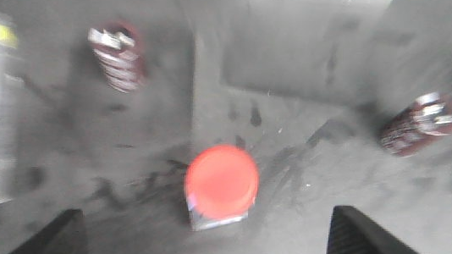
> How far the fingers are from the maroon capacitor near (x=430, y=119)?
A) 12.4 cm
B) 20.9 cm
B) 20.9 cm
